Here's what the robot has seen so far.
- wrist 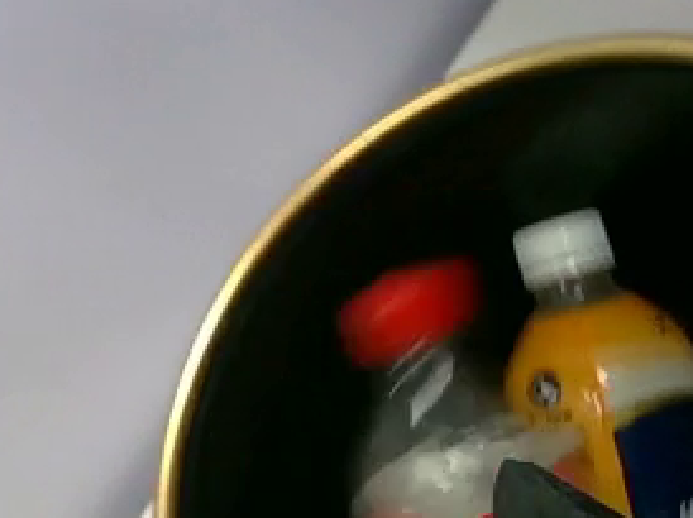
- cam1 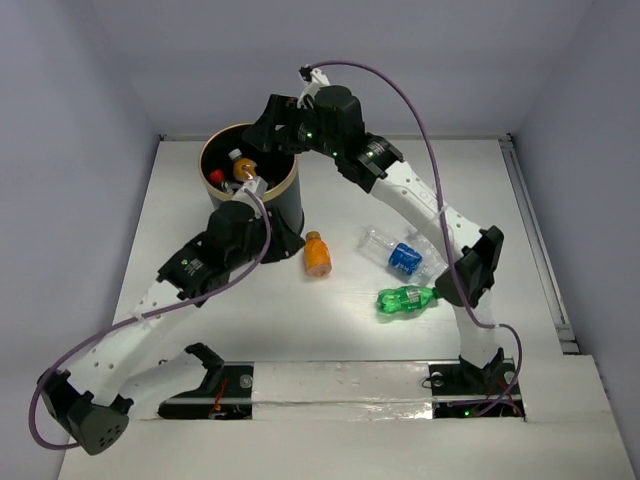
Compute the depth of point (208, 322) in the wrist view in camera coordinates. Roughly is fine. 32 centimeters
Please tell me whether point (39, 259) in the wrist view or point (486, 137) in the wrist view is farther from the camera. point (39, 259) in the wrist view
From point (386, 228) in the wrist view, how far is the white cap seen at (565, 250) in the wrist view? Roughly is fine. 6 centimeters
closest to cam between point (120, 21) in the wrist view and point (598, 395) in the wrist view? point (598, 395) in the wrist view
